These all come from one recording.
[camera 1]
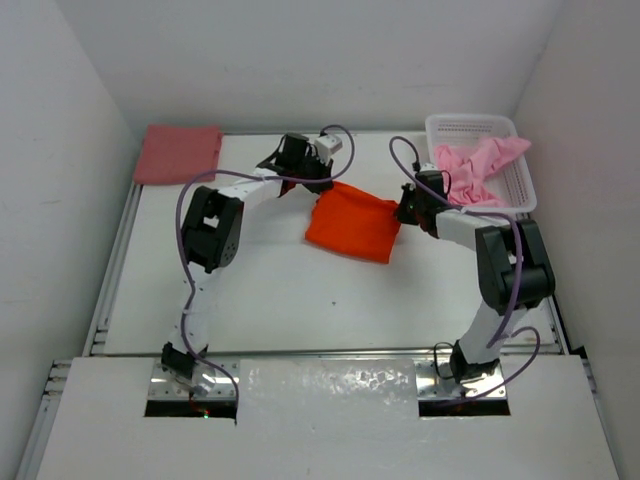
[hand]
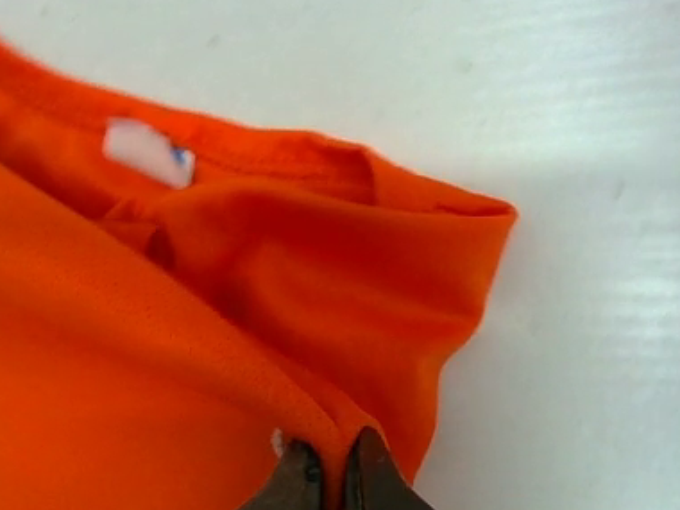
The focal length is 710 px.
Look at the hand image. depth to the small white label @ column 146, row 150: 19.4 centimeters
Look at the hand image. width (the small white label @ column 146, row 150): 1.2 centimeters
